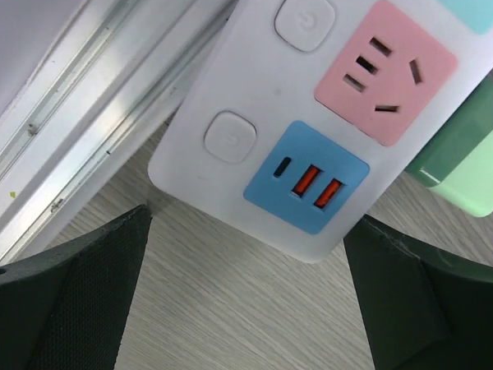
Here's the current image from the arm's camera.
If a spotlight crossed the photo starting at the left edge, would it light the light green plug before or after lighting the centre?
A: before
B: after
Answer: B
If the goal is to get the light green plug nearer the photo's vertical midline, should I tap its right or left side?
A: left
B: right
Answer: B
